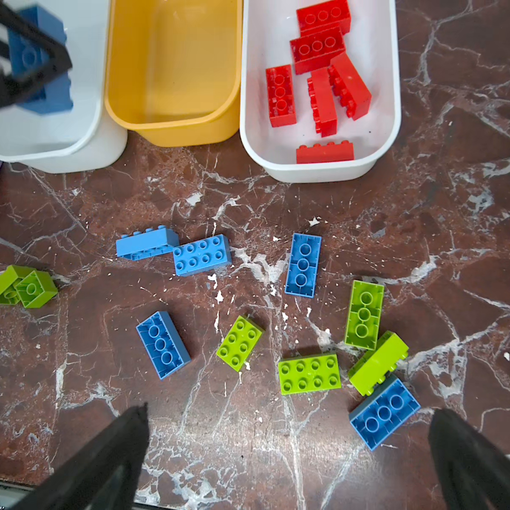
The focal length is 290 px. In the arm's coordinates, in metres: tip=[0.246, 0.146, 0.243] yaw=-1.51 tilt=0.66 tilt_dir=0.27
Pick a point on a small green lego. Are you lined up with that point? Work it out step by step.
Small green lego: pixel (308, 374)
Going straight down, the gripper lands at: (314, 344)
Error right in the picture: about -0.006 m
Error up in the picture: about -0.028 m
Picture right, in the arm's axes = (cos(yaw), sin(yaw)) = (cos(-1.51), sin(-1.51)) = (0.061, -0.998)
Picture up, in the arm's axes = (-sin(yaw), cos(yaw)) = (0.998, 0.061)
Move = error right * picture right + error up * picture up = -0.006 * (0.061, -0.998) + (-0.028) * (0.998, 0.061) = (-0.028, 0.004) m
Goal = tip + move = (0.246, 0.146) + (-0.028, 0.004) = (0.218, 0.150) m
Distance to move = sqrt((-0.028)^2 + 0.004^2) = 0.028 m
Lined up (within 0.02 m)? 0.028 >= 0.02, so no
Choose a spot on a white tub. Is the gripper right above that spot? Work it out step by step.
White tub: pixel (271, 24)
Going straight down, the gripper lands at: (314, 344)
Error right in the picture: about -0.048 m
Error up in the picture: about 0.384 m
Picture right, in the arm's axes = (cos(yaw), sin(yaw)) = (cos(-1.51), sin(-1.51)) = (0.061, -0.998)
Picture up, in the arm's axes = (-sin(yaw), cos(yaw)) = (0.998, 0.061)
Move = error right * picture right + error up * picture up = -0.048 * (0.061, -0.998) + 0.384 * (0.998, 0.061) = (0.380, 0.071) m
Goal = tip + move = (0.246, 0.146) + (0.380, 0.071) = (0.626, 0.217) m
Distance to move = sqrt(0.380^2 + 0.071^2) = 0.387 m
Lined up (within 0.02 m)? 0.387 >= 0.02, so no
